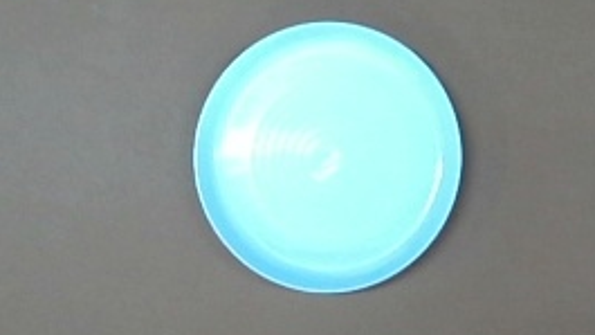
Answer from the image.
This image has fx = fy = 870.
For a two-finger grasp, how wide is the light blue plate in cm? 18.5cm
Say the depth of the light blue plate. Give it in cm. 61.2cm
